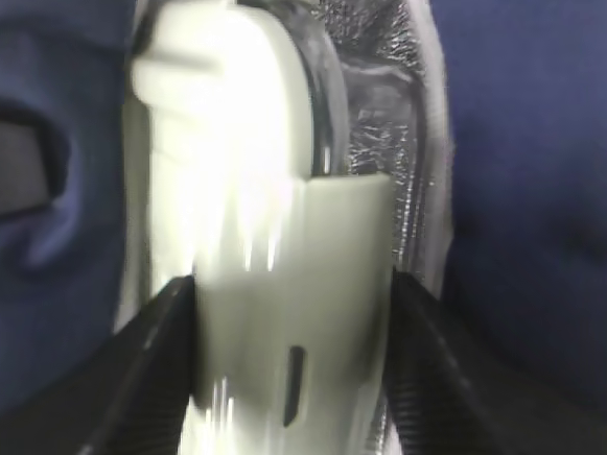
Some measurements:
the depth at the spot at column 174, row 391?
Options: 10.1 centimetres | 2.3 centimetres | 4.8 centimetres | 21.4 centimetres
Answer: 10.1 centimetres
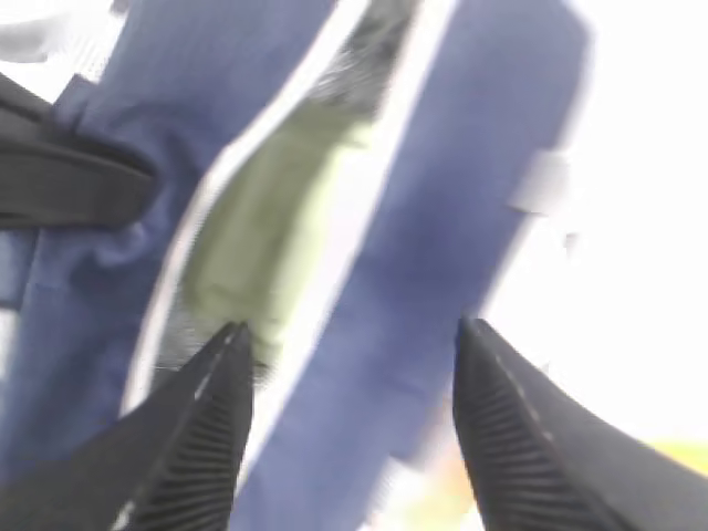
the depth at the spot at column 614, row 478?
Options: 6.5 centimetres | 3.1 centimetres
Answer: 6.5 centimetres
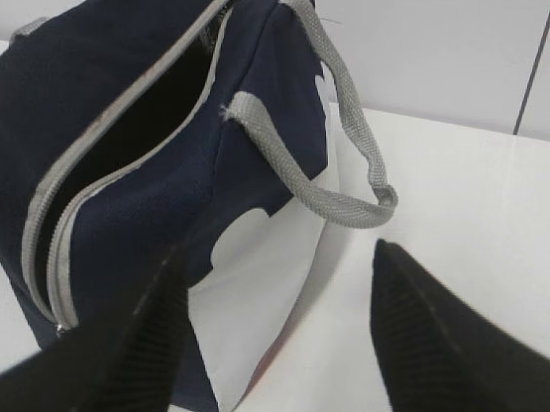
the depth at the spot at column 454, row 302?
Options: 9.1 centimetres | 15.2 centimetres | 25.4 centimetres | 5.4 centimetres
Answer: 9.1 centimetres
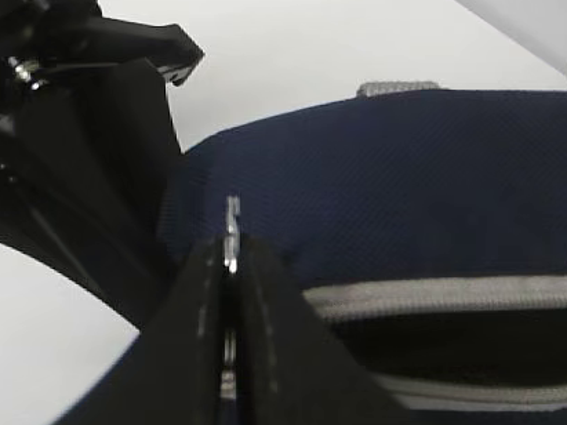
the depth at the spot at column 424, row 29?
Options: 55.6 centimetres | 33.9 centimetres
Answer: 55.6 centimetres
